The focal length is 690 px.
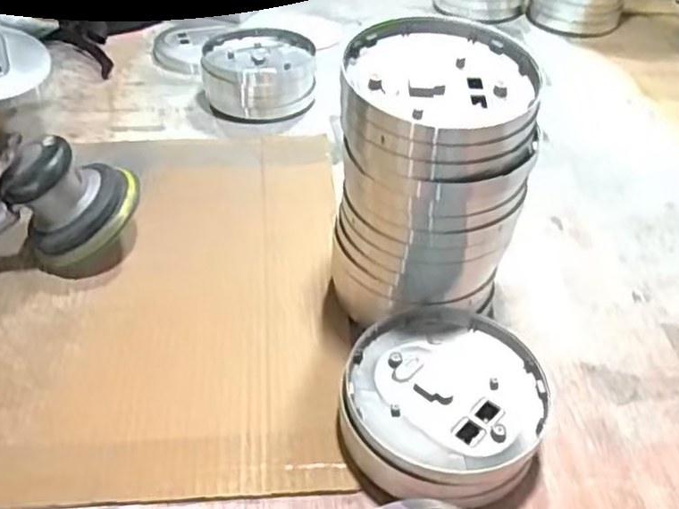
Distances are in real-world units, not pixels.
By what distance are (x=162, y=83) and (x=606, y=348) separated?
0.602 meters

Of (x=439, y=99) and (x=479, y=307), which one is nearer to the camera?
(x=439, y=99)

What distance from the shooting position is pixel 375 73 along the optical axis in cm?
48.1

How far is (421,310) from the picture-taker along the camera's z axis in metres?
0.523

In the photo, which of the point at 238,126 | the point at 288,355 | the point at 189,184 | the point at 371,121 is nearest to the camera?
the point at 371,121

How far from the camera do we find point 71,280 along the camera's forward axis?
586mm

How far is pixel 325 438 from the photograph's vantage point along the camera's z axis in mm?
479

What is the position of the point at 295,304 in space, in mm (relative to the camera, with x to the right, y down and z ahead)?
(-38, 42, 579)

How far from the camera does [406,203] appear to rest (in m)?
0.494

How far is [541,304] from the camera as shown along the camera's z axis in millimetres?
598

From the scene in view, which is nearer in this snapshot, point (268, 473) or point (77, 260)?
point (268, 473)

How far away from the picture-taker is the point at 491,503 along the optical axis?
17.75 inches

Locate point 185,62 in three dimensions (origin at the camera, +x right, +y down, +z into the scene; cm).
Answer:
(-20.2, -25.2, 89.0)

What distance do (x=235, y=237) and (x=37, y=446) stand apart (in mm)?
257

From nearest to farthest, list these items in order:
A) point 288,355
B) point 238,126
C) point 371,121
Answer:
point 371,121 → point 288,355 → point 238,126

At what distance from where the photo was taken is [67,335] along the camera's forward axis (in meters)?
0.544

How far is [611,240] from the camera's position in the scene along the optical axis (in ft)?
2.194

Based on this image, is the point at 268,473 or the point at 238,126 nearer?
the point at 268,473

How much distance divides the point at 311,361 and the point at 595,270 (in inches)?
11.21

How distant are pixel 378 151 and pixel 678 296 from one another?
326 millimetres

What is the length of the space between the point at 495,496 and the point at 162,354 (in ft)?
0.879

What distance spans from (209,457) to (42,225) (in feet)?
0.851

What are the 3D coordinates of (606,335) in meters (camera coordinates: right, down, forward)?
(0.220, 0.067, 0.574)
